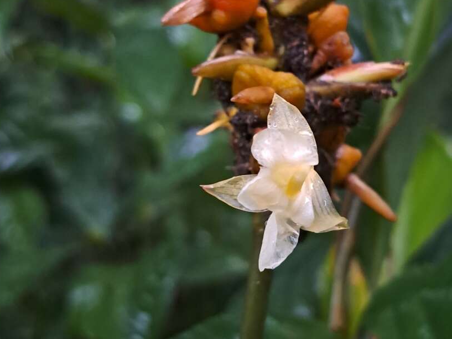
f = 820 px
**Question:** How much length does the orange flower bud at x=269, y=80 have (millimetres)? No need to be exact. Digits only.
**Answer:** 11

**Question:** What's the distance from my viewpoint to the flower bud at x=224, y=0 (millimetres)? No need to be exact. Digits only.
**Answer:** 130

